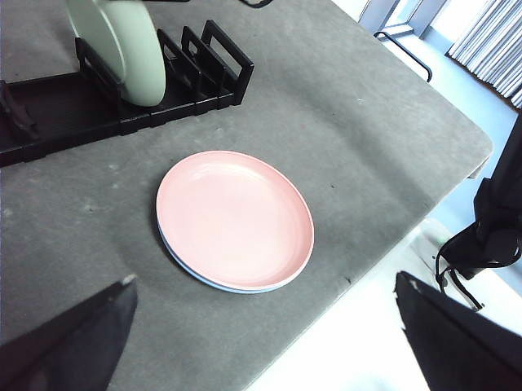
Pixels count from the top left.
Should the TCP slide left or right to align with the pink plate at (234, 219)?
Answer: Left.
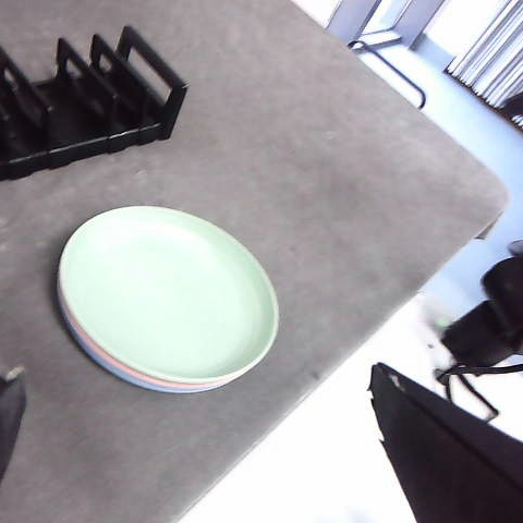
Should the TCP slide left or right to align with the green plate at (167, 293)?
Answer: Left.
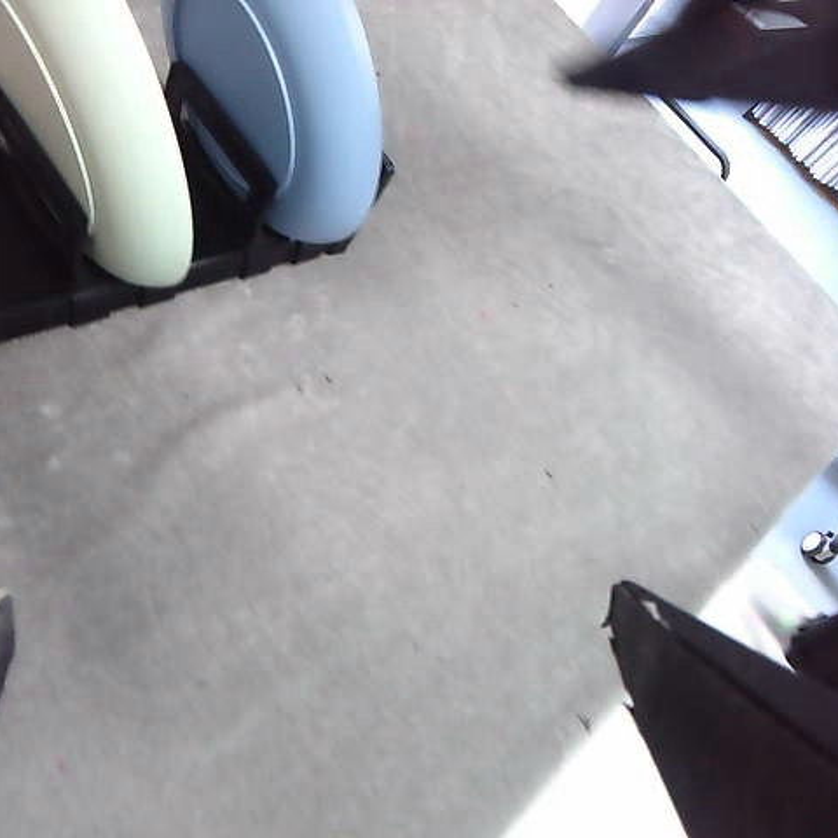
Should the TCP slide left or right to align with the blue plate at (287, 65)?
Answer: Left.
